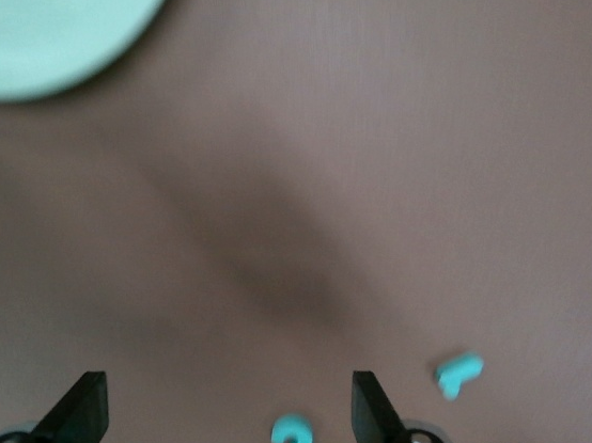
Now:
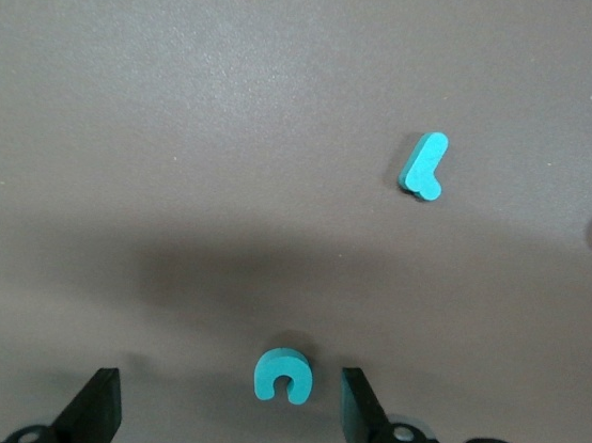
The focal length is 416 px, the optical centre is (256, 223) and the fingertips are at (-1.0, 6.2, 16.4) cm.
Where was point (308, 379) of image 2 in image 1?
[309, 442]
